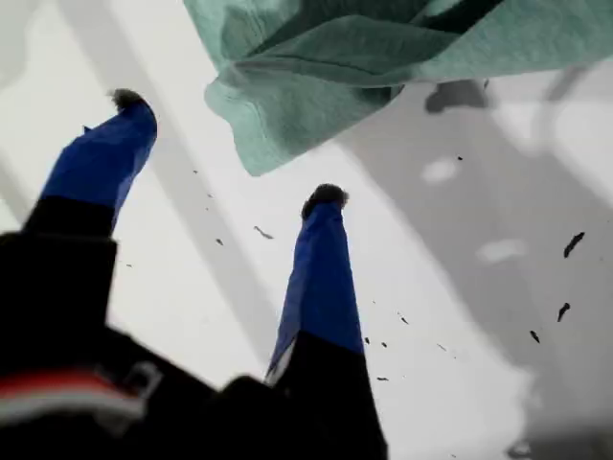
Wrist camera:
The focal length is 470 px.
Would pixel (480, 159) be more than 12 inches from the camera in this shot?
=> no
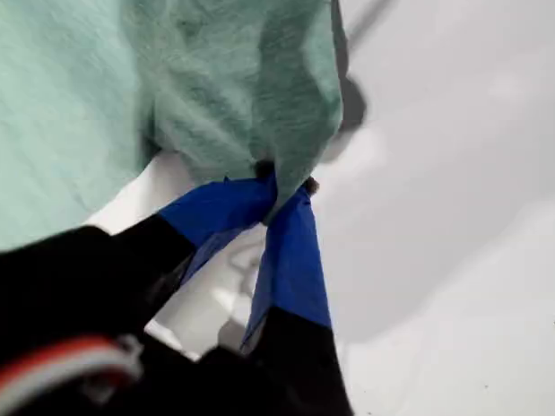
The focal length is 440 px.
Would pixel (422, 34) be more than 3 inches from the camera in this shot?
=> yes
